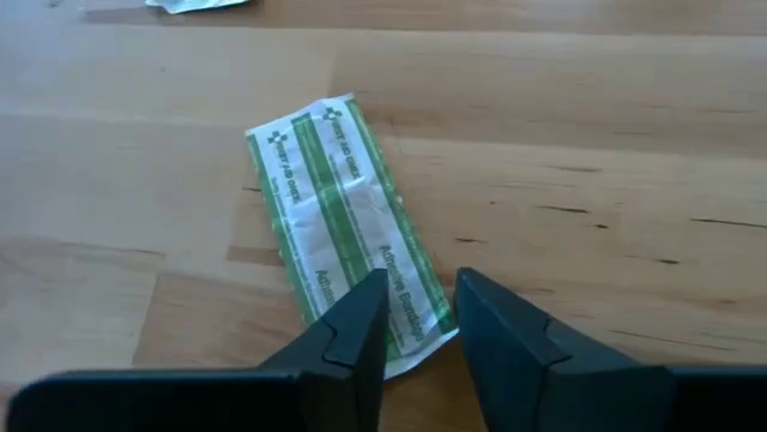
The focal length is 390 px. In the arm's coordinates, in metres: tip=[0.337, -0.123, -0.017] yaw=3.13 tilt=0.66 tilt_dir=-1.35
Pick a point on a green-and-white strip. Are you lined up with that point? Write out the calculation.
Green-and-white strip: pixel (348, 228)
Spot straight below the gripper: (427, 282)
Offset right in the picture ≈ -0.023 m
Offset up in the picture ≈ 0.016 m
Picture right, in the arm's axes = (cos(yaw), sin(yaw)) = (cos(3.13), sin(3.13)) = (-1.000, 0.012)
Picture up, in the arm's axes = (-sin(yaw), cos(yaw)) = (-0.012, -1.000)
Move = offset right × picture right + offset up × picture up = -0.023 × (-1.000, 0.012) + 0.016 × (-0.012, -1.000) = (0.023, -0.016) m
Goal = tip + move = (0.337, -0.123) + (0.023, -0.016) = (0.360, -0.139) m
Distance to move = √(0.023² + (-0.016)²) = 0.028 m
Lined up (within 0.02 m)? 0.028 ≥ 0.02, so no
